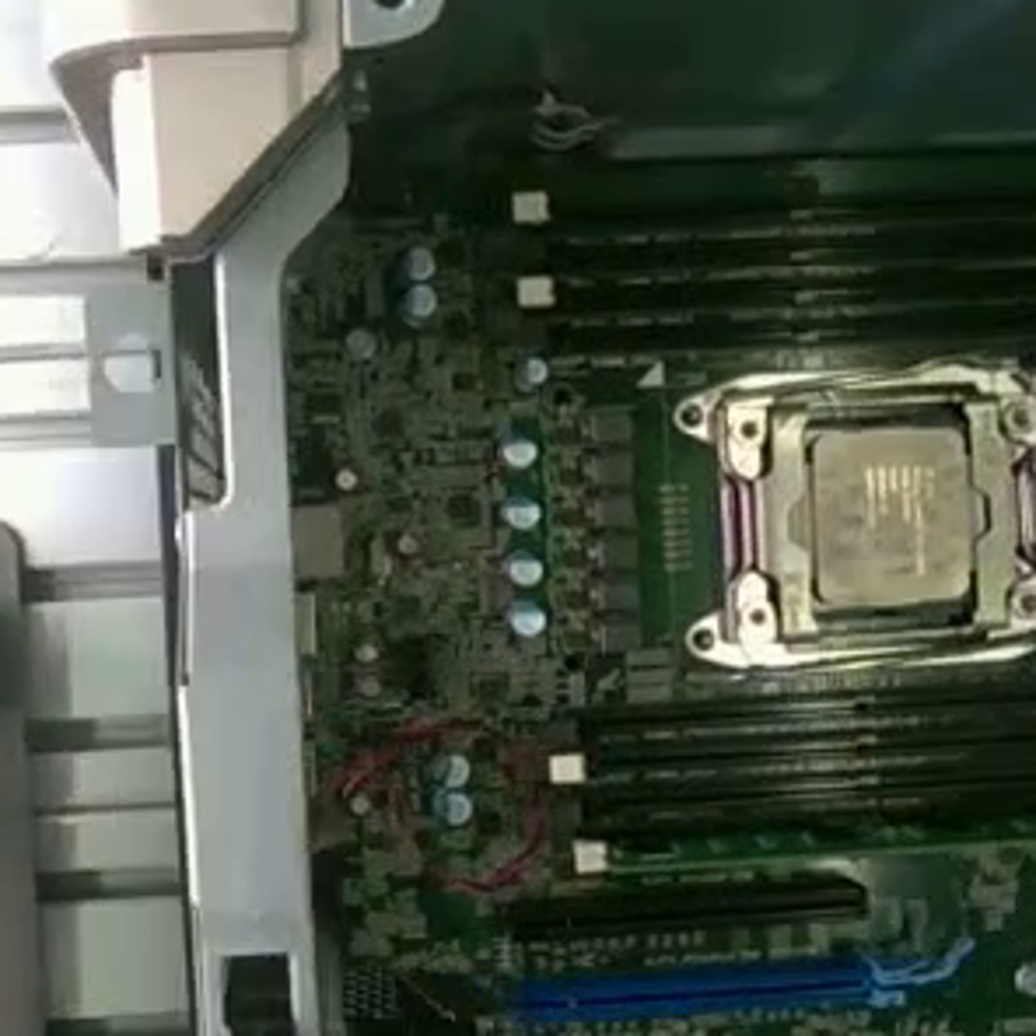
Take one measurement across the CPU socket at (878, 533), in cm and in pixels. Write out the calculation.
True span ≈ 7.3 cm
Endpoints: (873, 371), (883, 662)
Span in pixels = √((883 - 873)² + (662 - 371)²) = 291 px
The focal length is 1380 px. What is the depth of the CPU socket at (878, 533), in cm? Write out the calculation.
Depth = focal length · true span / span in pixels = 1380 · 7.3 / 291 = 34.6 cm
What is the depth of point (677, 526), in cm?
34.5
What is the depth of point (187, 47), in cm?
19.4
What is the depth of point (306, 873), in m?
0.195
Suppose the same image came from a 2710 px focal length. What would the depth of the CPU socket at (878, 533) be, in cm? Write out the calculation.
Depth = focal length · true span / span in pixels = 2710 · 7.3 / 291 = 68.0 cm
